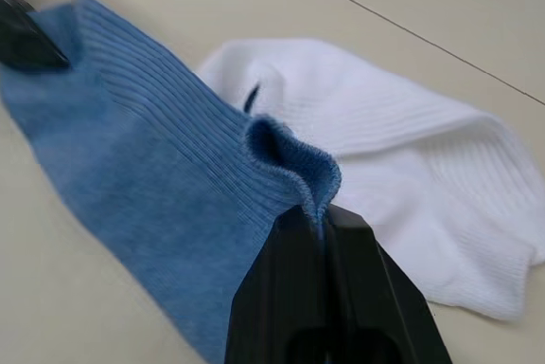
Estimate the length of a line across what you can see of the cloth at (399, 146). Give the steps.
Physical size ≈ 15.1 cm
Endpoints: (289, 40), (527, 270)
Apparent size = √((527 - 289)² + (270 - 40)²) = 331 px
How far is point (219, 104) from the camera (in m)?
0.14
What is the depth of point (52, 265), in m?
0.13
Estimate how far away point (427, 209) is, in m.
0.14
